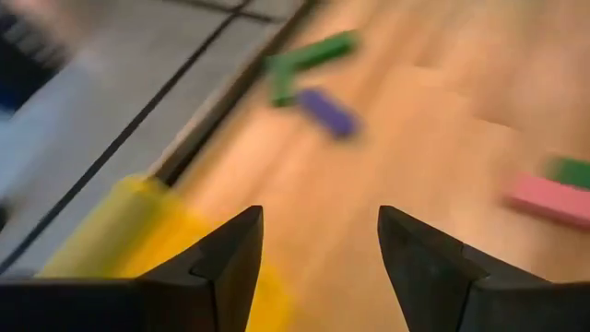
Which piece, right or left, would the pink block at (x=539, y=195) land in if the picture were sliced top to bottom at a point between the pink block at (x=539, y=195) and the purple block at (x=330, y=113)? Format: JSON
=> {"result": "right"}
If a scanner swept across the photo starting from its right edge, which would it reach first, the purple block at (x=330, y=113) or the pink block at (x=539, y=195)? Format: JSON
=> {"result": "the pink block"}
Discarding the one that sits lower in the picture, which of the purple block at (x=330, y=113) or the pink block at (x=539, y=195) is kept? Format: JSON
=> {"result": "the purple block"}
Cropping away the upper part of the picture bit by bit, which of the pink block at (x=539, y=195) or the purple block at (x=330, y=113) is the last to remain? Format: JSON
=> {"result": "the pink block"}
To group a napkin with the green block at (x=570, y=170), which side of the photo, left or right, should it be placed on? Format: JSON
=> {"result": "right"}
